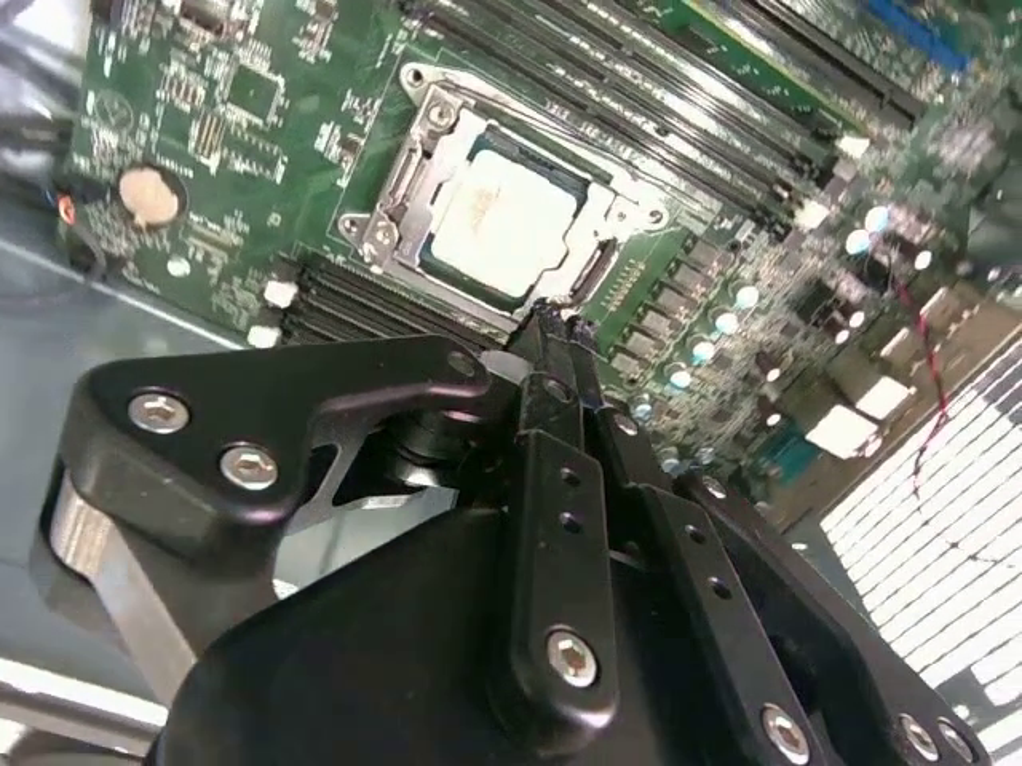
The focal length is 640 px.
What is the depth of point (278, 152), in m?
0.22
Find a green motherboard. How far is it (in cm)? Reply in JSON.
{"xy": [760, 142], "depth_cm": 20.8}
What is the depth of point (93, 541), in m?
0.07
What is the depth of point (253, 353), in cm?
8.6
